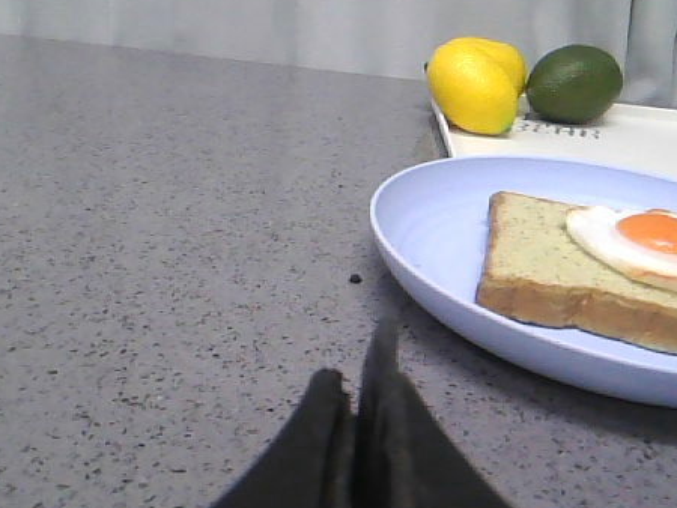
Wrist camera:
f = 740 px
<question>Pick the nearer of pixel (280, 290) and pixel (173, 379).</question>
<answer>Pixel (173, 379)</answer>
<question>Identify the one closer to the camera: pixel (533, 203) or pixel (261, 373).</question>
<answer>Pixel (261, 373)</answer>
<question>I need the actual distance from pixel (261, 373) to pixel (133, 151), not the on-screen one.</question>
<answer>Approximately 25.4 cm</answer>
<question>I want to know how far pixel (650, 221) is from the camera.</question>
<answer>Approximately 33.0 cm</answer>
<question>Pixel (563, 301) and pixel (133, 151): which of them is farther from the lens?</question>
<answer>Pixel (133, 151)</answer>
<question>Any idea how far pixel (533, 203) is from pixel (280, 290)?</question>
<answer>Approximately 14.6 cm</answer>
